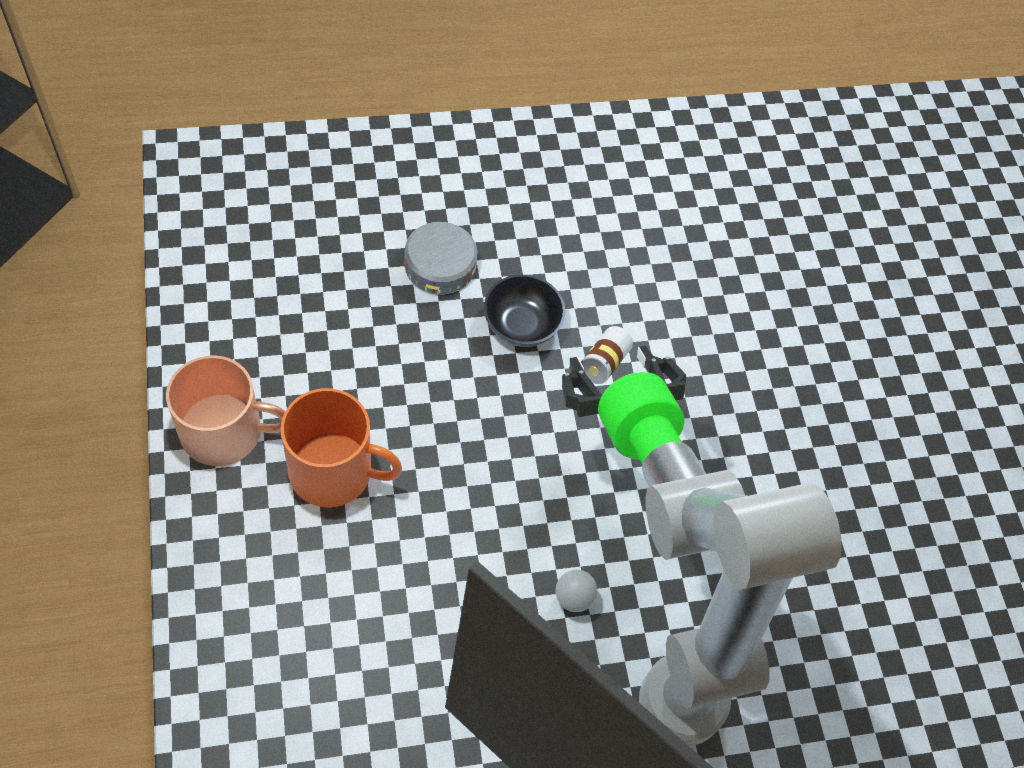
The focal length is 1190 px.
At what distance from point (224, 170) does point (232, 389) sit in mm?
317

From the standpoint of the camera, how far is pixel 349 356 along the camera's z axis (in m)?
1.351

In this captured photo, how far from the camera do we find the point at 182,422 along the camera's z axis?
120.0cm

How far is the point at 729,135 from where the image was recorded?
156.0 cm

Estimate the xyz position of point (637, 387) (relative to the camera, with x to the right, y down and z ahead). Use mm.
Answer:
(119, 3, 1131)

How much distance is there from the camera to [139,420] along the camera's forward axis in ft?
6.876

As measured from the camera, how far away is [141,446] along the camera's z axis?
6.800 ft

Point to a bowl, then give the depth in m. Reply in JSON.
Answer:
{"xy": [524, 310], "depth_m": 1.397}

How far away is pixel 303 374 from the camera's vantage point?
1.334m

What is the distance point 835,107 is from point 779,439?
1.700 ft

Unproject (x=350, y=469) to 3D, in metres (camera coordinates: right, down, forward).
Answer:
(-0.162, 0.086, 1.198)

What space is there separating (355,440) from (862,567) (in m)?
0.564

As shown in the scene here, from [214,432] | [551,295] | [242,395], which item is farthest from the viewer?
[551,295]

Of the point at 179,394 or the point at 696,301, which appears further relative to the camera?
the point at 696,301

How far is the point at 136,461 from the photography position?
205.9 centimetres

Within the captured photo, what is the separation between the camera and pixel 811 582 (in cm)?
127.0

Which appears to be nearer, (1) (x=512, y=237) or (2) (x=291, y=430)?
(2) (x=291, y=430)

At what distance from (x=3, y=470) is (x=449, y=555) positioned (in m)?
1.118
